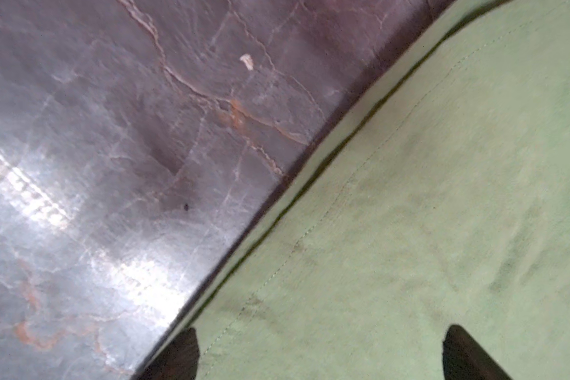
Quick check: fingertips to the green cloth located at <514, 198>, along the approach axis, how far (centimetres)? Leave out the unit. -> 10.5
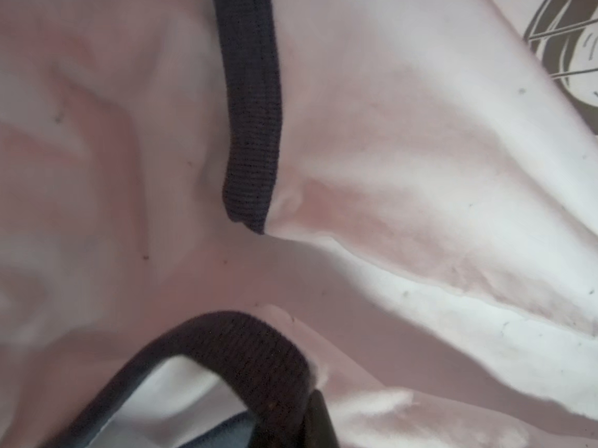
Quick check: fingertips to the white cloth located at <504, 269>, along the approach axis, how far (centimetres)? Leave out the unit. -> 6.8
